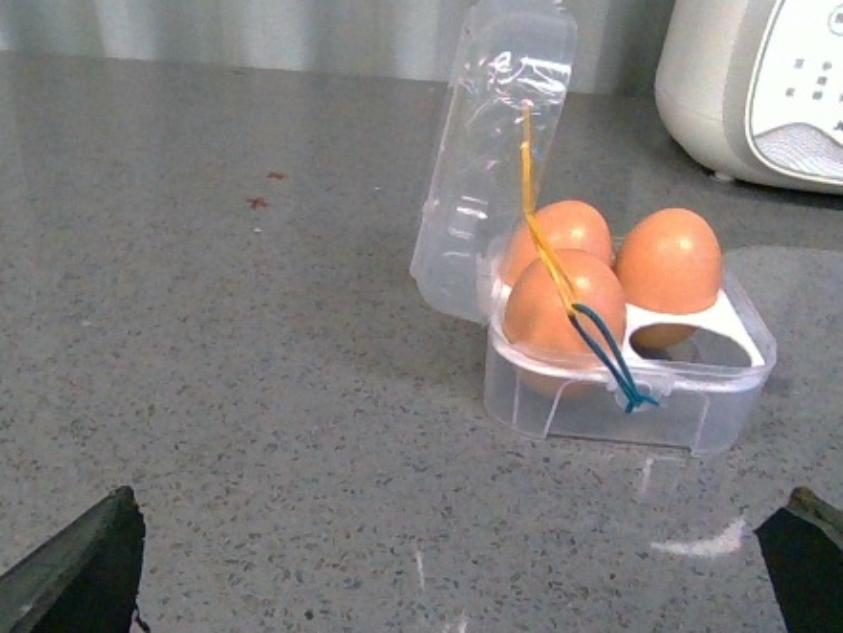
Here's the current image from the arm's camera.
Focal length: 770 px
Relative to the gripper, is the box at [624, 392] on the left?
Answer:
no
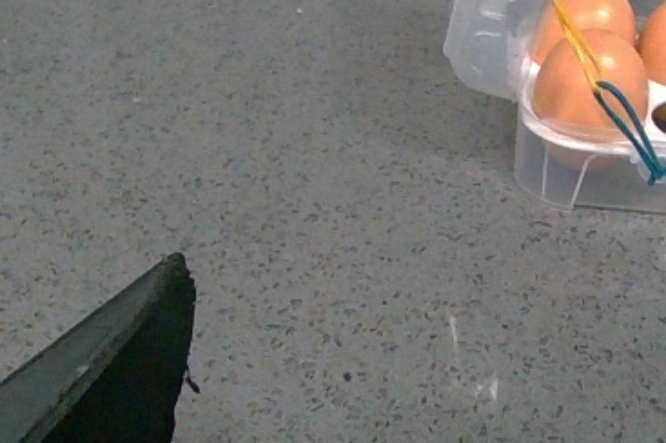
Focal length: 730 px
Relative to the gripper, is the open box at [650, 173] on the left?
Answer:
no
